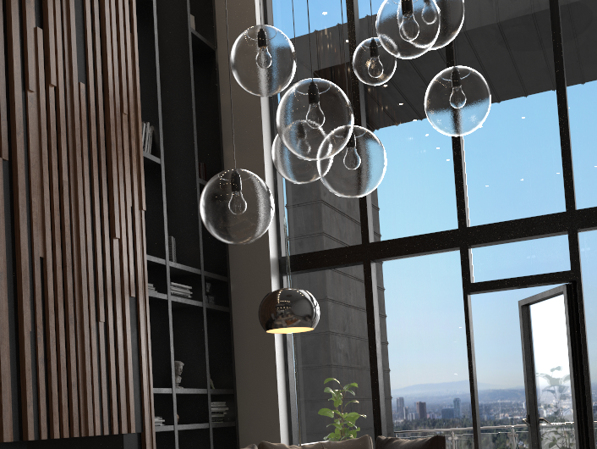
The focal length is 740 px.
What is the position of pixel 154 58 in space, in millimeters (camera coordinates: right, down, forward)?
(-1161, -1300, 6424)

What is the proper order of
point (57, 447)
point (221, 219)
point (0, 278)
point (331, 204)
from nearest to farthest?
point (221, 219), point (0, 278), point (57, 447), point (331, 204)

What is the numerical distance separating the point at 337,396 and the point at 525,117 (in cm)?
282

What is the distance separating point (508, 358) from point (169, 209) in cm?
1834

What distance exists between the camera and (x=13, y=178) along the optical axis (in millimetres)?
4500

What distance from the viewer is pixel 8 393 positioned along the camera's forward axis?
13.3 ft

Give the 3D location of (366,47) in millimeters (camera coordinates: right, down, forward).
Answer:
(253, -634, 2905)

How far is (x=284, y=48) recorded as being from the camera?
2.76 meters

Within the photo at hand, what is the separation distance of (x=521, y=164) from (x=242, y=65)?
4.00 meters

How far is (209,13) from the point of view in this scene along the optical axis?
7.49 meters

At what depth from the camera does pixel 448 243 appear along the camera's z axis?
6218 mm

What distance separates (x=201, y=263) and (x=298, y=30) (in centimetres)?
244

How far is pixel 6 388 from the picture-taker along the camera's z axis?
13.3 ft

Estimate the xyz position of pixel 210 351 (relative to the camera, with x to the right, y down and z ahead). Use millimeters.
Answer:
(-817, 1152, 6760)

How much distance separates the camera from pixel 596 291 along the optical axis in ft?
18.8

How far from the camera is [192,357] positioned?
6312 millimetres

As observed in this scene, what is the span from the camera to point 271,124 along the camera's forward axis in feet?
23.6

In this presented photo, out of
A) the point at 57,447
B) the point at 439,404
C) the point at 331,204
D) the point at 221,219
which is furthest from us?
the point at 331,204

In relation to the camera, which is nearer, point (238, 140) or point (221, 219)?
point (221, 219)

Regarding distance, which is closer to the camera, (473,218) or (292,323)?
(292,323)

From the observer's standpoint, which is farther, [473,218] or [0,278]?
[473,218]

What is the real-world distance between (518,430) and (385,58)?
21478 mm

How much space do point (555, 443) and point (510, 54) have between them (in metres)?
3.24
